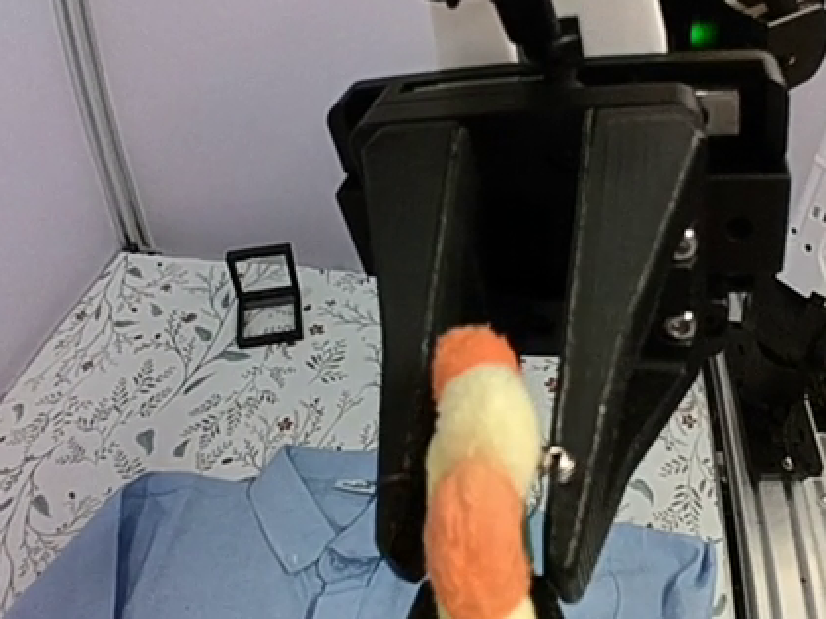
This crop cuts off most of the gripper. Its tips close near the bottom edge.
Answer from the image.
The left-right offset of the collar with respect to the end effector is 14.0 centimeters left.
Measured sideways from the fingers, the position of the shirt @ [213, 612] is 19.2 centimeters left.
For the fingertips to be even with the shirt, the arm must advance 20.0 centimeters.
